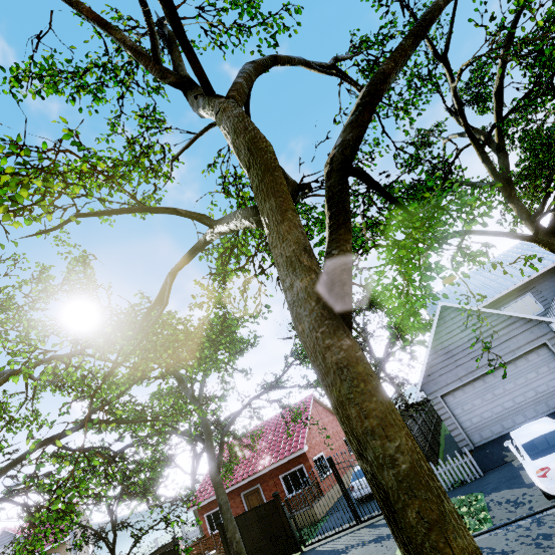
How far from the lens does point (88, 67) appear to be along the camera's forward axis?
24.9 feet

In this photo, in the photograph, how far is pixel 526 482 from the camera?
9.63 meters

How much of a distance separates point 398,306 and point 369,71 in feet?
27.0

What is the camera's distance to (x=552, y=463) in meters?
7.76

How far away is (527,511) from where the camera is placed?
8.25m

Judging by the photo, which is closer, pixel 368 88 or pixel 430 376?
pixel 368 88

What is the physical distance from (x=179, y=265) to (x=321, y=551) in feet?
45.4

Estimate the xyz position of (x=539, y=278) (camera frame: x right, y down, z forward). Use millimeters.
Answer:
(17224, 86, 20505)

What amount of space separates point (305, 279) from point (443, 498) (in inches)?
74.2

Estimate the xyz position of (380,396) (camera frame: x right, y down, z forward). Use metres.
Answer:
(0.79, 0.91, 2.39)

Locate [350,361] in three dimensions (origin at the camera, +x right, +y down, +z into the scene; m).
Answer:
(0.58, 0.67, 2.49)

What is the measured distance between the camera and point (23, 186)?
14.5 feet

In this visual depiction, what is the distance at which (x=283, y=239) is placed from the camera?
9.98 ft

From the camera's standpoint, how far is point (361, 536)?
12331 millimetres

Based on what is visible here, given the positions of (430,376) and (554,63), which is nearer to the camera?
(554,63)

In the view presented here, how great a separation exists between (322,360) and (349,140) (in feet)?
7.49

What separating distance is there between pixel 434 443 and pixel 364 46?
836 inches

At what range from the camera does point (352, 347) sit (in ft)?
8.38

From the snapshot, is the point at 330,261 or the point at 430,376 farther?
the point at 430,376

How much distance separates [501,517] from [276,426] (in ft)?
61.0

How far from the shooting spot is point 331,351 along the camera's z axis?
2.54m

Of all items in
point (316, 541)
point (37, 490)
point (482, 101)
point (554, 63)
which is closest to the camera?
point (554, 63)

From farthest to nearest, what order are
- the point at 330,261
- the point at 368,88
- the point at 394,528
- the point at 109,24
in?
the point at 109,24
the point at 368,88
the point at 330,261
the point at 394,528
